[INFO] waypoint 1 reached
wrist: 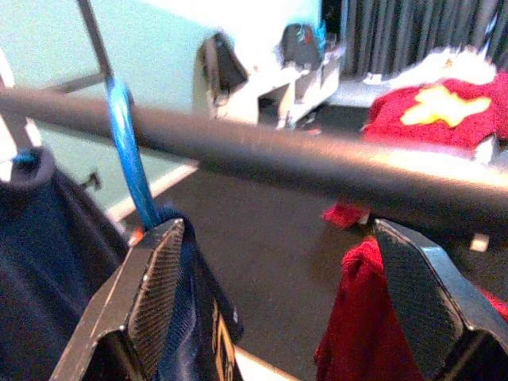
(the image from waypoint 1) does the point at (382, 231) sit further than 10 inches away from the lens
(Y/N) N
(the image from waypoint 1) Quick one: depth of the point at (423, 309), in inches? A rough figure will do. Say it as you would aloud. three inches
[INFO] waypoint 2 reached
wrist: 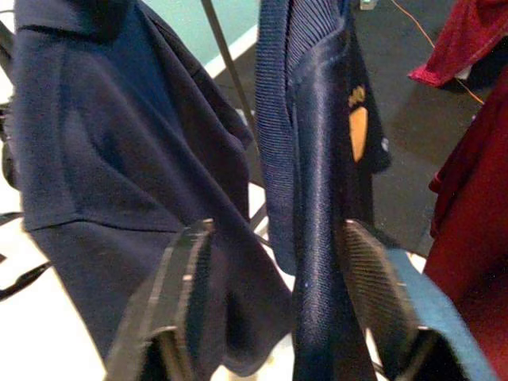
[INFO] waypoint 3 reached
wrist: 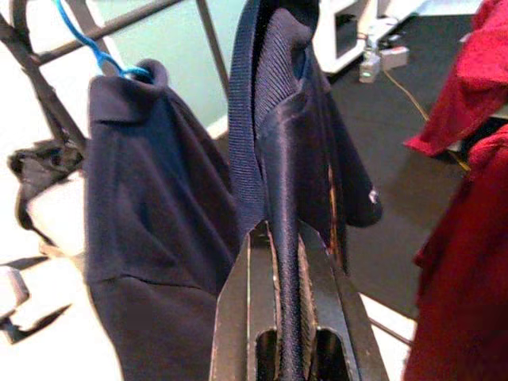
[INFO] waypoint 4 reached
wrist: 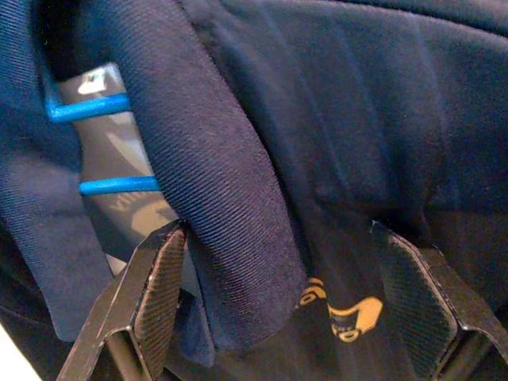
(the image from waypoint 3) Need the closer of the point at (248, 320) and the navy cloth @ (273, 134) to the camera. the point at (248, 320)
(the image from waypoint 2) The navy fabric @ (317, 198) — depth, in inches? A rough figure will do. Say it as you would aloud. four inches
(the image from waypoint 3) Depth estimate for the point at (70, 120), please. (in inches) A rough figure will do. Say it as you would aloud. eighteen inches
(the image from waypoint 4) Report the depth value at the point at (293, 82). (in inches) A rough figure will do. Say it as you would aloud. four inches
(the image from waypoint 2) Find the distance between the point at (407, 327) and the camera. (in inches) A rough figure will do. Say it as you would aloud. three inches
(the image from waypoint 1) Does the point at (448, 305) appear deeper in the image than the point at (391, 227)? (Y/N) N
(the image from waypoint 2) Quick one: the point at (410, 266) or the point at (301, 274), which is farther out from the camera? the point at (301, 274)
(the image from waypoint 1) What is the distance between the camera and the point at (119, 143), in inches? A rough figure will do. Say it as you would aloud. five inches
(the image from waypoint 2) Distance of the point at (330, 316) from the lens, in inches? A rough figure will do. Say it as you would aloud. four inches
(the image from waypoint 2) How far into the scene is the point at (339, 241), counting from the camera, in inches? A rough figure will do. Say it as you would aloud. four inches
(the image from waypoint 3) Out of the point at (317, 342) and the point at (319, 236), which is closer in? the point at (317, 342)
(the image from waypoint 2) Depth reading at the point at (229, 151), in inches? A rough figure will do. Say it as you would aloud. nineteen inches
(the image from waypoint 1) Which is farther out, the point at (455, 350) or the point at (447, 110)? the point at (447, 110)
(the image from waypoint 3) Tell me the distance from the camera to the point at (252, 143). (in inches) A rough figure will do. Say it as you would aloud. four inches
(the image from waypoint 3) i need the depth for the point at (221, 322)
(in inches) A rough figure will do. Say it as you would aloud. three inches
